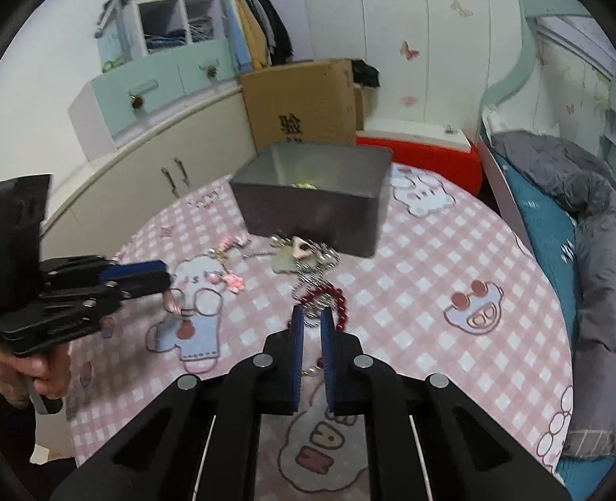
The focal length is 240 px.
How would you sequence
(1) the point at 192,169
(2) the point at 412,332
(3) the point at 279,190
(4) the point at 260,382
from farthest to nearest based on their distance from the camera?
(1) the point at 192,169 → (3) the point at 279,190 → (2) the point at 412,332 → (4) the point at 260,382

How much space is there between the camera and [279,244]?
0.804 ft

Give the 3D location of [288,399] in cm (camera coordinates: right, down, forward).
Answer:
(-0.5, 4.2, 6.0)

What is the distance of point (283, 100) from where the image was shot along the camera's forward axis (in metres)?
0.906

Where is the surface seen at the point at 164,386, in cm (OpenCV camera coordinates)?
(-11.9, 11.2, 15.4)

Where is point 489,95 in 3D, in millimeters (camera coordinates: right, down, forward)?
(1119, -965, 966)

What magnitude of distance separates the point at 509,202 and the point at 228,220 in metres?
1.058

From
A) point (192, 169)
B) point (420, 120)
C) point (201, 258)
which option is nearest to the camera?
point (201, 258)

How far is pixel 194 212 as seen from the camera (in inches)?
12.47

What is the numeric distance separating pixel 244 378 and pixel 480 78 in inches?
69.30

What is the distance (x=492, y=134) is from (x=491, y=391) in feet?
4.660

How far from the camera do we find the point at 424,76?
3.638 feet

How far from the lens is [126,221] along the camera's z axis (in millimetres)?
617

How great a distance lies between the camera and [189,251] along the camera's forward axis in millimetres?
263

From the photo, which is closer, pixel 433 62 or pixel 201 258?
pixel 201 258

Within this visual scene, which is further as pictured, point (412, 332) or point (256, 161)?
point (256, 161)

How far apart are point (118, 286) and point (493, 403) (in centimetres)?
27.7

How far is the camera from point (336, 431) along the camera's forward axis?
4.92 inches

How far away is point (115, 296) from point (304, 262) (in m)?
0.157

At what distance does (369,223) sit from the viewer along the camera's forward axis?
0.627 ft

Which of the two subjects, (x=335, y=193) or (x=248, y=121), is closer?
(x=335, y=193)

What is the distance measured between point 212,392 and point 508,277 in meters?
0.252

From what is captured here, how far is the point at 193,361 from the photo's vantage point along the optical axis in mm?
170
